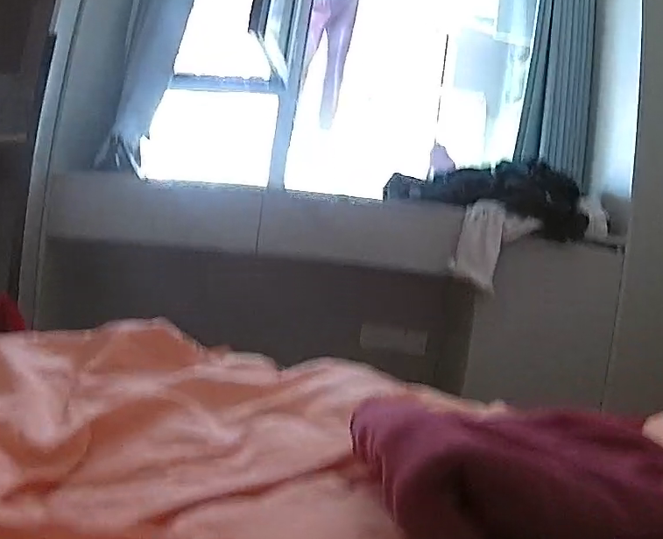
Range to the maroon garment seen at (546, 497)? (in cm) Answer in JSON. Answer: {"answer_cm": 26}
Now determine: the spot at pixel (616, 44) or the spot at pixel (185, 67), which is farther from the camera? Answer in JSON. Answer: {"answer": "spot at pixel (185, 67)"}
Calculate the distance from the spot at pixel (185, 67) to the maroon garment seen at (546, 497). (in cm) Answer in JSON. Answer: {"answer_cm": 269}
